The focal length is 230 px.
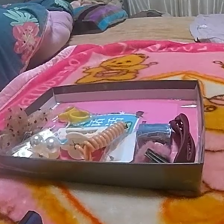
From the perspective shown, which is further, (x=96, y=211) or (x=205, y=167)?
(x=205, y=167)

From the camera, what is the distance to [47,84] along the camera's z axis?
61.3 cm

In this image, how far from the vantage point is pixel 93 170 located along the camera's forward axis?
0.803 feet

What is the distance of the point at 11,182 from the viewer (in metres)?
0.29

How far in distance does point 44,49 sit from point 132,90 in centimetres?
54.1

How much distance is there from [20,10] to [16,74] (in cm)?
27.5

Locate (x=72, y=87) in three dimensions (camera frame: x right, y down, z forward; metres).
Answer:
(-0.082, -0.053, 0.475)

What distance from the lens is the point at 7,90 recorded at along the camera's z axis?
0.59m

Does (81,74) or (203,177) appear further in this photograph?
(81,74)

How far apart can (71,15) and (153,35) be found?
1.749ft

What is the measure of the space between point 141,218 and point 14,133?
8.86 inches

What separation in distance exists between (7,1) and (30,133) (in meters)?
1.88

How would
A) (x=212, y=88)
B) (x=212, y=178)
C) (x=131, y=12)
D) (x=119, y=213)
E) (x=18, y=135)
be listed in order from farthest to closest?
1. (x=131, y=12)
2. (x=212, y=88)
3. (x=18, y=135)
4. (x=212, y=178)
5. (x=119, y=213)

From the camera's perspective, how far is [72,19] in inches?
49.55

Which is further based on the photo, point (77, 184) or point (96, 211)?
point (77, 184)

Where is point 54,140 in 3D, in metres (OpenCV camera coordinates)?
(-0.078, 0.036, 0.302)

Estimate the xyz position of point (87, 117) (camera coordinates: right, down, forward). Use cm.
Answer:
(-4.2, 0.9, 39.0)

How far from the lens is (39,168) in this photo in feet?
0.89

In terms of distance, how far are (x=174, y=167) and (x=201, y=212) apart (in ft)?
0.17

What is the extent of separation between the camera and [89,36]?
1.26 m

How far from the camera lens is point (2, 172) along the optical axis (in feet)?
1.02

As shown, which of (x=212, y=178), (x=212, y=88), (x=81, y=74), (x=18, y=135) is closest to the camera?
(x=212, y=178)

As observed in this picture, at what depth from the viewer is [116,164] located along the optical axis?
0.757 feet
